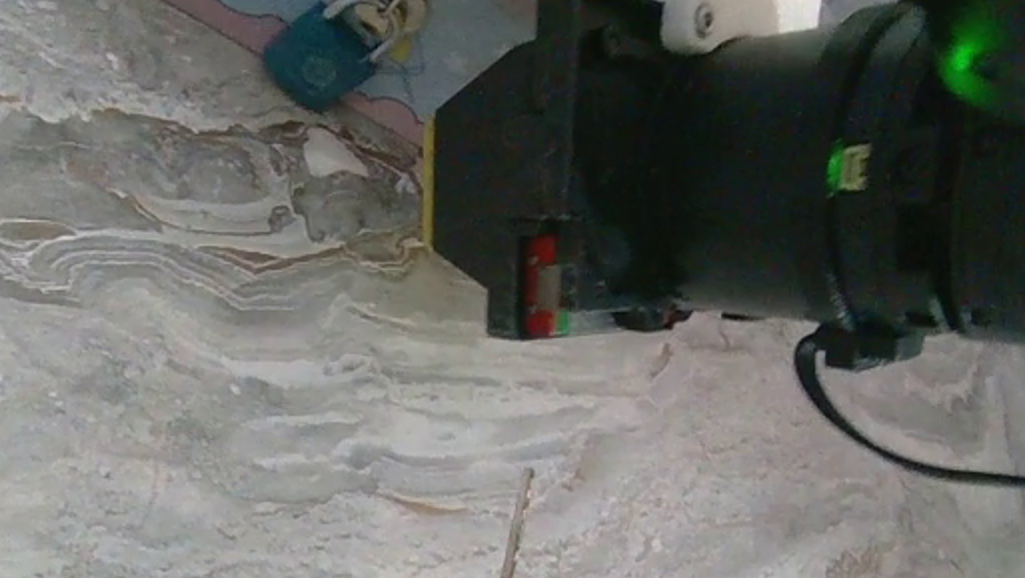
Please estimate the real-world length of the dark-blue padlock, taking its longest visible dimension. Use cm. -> 4.2 cm.
